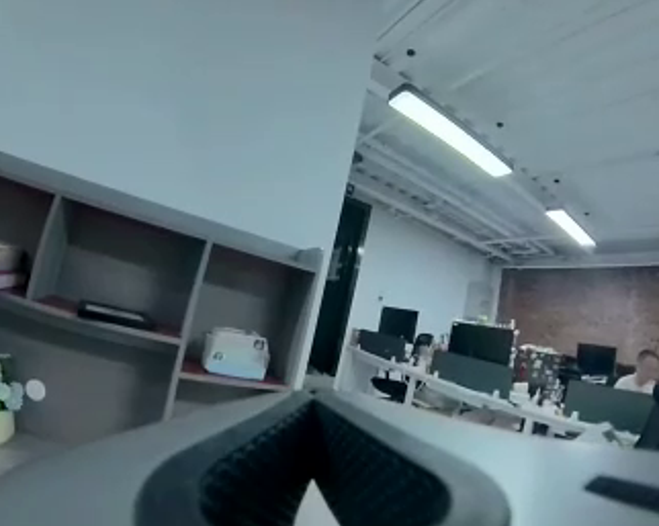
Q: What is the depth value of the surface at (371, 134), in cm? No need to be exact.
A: It's roughly 245 cm from the lens.
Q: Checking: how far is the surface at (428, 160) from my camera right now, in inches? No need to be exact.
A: It's roughly 117 in from the lens.
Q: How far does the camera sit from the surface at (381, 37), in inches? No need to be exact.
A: It's about 66 in away.
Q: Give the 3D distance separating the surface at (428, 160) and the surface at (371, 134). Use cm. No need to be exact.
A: roughly 85 cm
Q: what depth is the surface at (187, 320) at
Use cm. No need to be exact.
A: I'd estimate 56 cm.
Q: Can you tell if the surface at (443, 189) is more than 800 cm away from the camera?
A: Nope.
